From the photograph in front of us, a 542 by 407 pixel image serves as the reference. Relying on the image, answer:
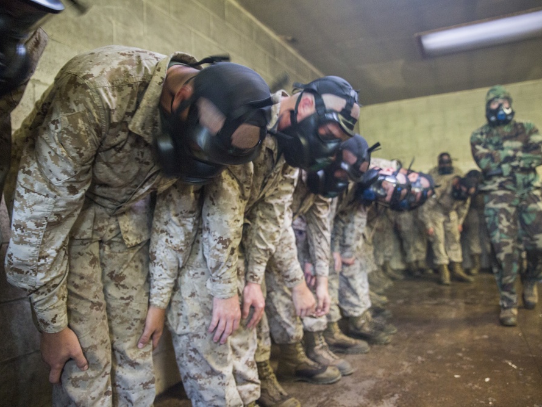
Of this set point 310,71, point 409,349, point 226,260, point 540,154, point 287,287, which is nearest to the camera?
point 226,260

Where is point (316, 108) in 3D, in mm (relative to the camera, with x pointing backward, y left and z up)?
(-1714, -195, 401)

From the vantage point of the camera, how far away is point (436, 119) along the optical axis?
277 inches

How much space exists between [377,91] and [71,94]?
6.05 meters

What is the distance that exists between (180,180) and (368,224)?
10.0 feet

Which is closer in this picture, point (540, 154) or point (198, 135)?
point (198, 135)

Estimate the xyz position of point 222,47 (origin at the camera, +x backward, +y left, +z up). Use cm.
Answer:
(-320, 38, 123)

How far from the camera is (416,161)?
723cm

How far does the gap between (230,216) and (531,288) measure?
3.44 meters

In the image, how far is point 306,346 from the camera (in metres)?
2.63

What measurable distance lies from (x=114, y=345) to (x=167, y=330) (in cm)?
84

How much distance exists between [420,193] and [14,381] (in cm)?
293

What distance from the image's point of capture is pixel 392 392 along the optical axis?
2146 millimetres

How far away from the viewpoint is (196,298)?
1.62 metres

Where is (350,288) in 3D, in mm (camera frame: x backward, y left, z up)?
(-3095, -614, -651)

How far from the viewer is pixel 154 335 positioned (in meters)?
1.54

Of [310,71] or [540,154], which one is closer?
[540,154]

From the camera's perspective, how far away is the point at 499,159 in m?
3.63

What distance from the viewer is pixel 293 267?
2.00 metres

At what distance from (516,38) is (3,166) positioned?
523 cm

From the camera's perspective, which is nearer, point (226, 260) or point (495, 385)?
point (226, 260)

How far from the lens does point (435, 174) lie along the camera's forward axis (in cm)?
620

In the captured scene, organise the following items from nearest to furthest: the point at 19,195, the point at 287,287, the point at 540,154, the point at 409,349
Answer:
1. the point at 19,195
2. the point at 287,287
3. the point at 409,349
4. the point at 540,154
